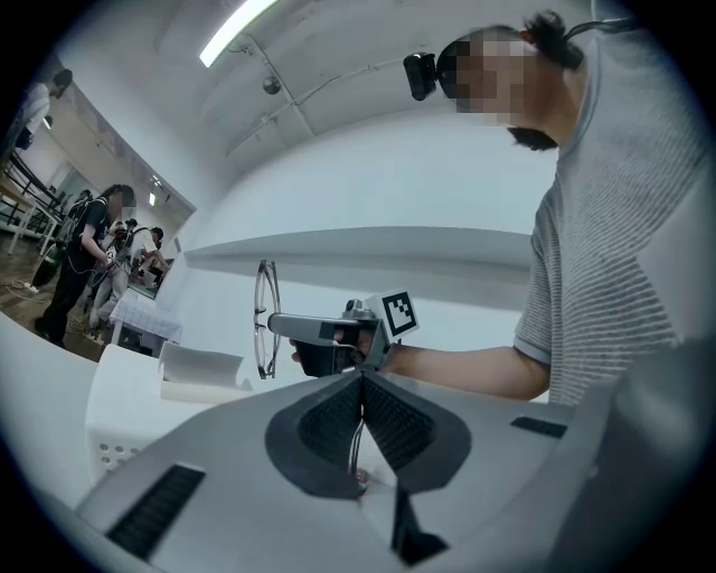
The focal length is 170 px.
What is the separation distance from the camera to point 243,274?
3.155 feet

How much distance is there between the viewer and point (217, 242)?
1.035 m

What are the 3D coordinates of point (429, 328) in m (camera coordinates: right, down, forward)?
(0.207, 0.122, 0.460)

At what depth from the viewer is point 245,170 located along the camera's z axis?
2.130 meters

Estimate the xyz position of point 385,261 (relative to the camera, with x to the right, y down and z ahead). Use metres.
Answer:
(0.103, -0.093, 0.616)

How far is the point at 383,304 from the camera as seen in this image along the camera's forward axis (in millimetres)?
219

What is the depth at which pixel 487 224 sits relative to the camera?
366mm

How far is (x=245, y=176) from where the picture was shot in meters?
2.007

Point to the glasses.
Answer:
(257, 318)

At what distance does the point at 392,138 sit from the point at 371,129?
393mm

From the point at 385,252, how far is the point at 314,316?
0.355 metres

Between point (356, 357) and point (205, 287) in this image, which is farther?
point (205, 287)

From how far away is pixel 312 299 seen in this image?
0.665m

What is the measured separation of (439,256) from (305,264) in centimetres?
56.8

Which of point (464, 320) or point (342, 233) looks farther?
point (342, 233)

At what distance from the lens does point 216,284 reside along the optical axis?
3.550 feet

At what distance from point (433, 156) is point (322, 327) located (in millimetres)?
820

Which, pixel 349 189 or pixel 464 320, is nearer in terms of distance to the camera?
pixel 464 320
